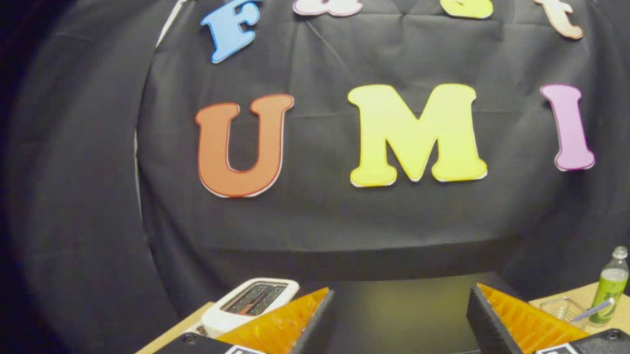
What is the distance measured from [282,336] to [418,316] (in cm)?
24.8

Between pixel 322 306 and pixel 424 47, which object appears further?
pixel 424 47

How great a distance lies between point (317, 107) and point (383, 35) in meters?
0.319

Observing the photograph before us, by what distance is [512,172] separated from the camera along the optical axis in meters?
0.539

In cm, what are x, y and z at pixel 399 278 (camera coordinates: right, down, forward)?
(19.1, 28.8, 58.6)

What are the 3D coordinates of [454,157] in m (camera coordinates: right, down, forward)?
(0.339, -0.057, 0.590)

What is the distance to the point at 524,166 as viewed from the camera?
1.734 ft

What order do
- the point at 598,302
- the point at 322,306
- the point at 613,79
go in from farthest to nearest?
the point at 613,79
the point at 598,302
the point at 322,306

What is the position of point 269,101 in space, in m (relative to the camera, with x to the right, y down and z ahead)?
(-0.137, -0.234, 0.710)

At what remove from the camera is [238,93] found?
73.6 centimetres

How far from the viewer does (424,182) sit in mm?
604

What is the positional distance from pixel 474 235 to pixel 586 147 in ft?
1.590

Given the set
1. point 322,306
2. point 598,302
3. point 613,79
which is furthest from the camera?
point 613,79

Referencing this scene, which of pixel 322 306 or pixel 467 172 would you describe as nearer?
pixel 322 306

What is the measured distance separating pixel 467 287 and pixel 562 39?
99.7 centimetres

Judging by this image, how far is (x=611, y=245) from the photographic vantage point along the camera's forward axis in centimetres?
40.8

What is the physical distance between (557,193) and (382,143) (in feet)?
1.686

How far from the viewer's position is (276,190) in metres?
0.676

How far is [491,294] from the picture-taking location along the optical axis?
104 millimetres

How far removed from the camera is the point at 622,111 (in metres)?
0.404

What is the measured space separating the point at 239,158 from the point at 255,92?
0.713 feet

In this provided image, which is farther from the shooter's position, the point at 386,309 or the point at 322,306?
the point at 386,309

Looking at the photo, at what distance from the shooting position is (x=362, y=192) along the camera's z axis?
635 millimetres
